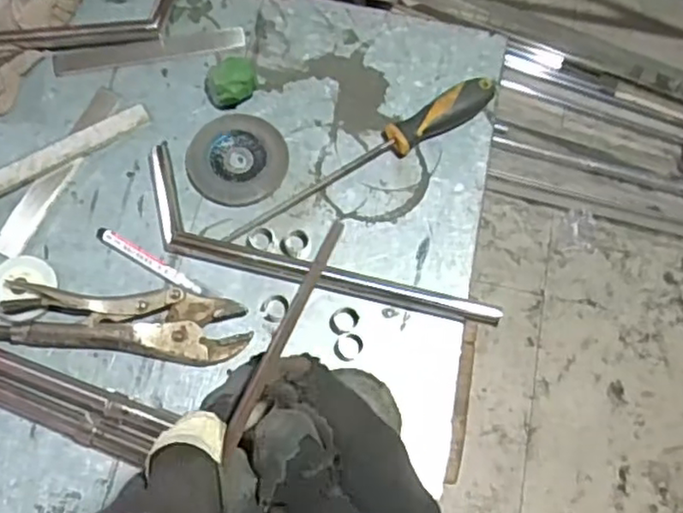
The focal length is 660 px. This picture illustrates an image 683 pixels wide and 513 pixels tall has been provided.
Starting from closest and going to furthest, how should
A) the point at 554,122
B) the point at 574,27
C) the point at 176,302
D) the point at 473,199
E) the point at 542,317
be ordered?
1. the point at 176,302
2. the point at 473,199
3. the point at 542,317
4. the point at 554,122
5. the point at 574,27

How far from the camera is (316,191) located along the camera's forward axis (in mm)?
639

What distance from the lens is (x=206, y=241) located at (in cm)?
60.5

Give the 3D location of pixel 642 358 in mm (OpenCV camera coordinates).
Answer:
(692, 237, 1557)

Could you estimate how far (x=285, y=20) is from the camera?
2.339 ft

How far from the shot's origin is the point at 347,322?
23.00 inches

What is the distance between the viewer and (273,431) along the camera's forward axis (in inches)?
10.44

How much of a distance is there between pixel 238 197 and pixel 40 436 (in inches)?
10.77

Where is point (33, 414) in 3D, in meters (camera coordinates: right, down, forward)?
(-0.257, 0.132, 0.533)

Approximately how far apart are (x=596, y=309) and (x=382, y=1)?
0.988 meters

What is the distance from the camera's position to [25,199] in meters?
0.607

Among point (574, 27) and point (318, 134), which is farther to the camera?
point (574, 27)

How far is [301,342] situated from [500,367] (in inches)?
40.60

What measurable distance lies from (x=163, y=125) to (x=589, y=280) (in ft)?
4.101

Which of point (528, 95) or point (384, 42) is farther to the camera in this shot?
point (528, 95)

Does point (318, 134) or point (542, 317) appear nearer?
point (318, 134)

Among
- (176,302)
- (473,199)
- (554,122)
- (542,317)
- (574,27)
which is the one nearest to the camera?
(176,302)

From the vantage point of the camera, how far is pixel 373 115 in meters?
0.677

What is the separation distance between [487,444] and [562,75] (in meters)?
1.004

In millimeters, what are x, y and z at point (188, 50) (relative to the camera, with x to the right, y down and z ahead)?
(-158, -213, 690)

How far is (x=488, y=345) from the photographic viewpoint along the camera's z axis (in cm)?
155.0

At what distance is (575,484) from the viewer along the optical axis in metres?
1.425

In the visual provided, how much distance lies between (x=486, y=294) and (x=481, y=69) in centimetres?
98.4
